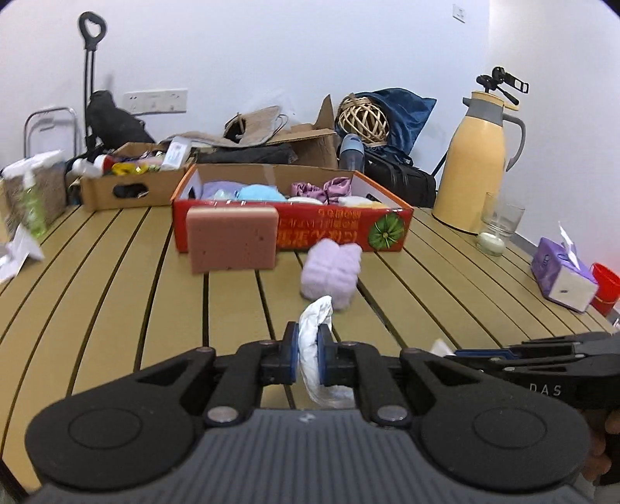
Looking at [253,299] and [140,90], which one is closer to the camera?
[253,299]

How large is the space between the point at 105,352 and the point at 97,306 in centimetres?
7.0

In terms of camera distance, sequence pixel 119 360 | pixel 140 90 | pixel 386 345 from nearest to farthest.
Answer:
pixel 119 360 < pixel 386 345 < pixel 140 90

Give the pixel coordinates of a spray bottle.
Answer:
(30, 205)

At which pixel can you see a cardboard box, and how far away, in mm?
(124, 189), 430 mm

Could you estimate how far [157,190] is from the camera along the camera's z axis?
1.490ft

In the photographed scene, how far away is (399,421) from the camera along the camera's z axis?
0.182ft

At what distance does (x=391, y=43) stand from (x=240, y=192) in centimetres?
103.1

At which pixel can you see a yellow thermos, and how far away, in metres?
[477, 171], 0.491 metres

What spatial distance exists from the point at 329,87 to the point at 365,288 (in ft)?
3.090

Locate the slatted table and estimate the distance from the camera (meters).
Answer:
[116, 311], 0.235 meters

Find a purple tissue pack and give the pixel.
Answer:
[561,271]

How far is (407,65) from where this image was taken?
984 millimetres

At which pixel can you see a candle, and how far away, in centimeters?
(491, 244), 46.4 centimeters

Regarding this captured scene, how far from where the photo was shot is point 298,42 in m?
0.850

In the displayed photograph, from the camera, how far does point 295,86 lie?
939mm

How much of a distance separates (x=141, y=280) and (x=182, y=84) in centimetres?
88.1

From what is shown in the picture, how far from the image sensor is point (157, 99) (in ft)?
2.691

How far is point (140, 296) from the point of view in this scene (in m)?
0.260

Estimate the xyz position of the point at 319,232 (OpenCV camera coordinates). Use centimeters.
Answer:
(1.4, -3.4, 36.7)

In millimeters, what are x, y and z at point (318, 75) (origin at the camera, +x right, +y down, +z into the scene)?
(36, -694, 936)

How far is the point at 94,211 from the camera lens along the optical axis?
42.8 cm

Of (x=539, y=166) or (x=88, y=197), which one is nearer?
(x=88, y=197)
